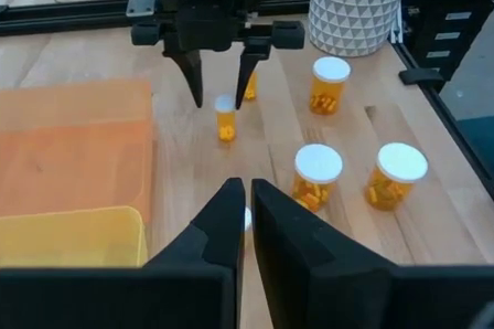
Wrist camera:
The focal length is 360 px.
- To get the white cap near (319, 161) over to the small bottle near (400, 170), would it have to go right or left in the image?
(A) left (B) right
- B
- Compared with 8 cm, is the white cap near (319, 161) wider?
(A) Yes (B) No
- B
